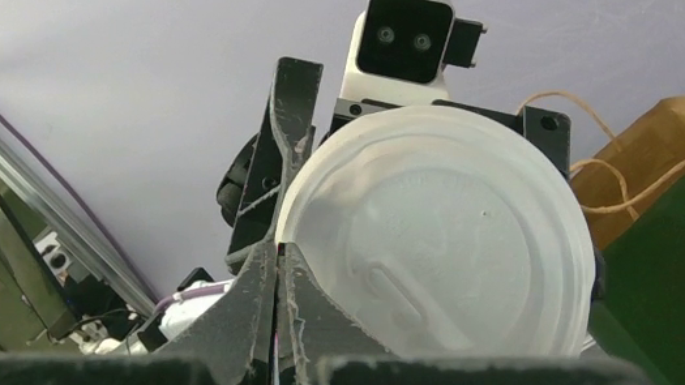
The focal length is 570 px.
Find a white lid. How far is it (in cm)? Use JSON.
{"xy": [433, 221], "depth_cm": 15.4}
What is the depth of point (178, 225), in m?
0.890
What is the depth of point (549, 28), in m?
0.715
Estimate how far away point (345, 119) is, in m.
0.266
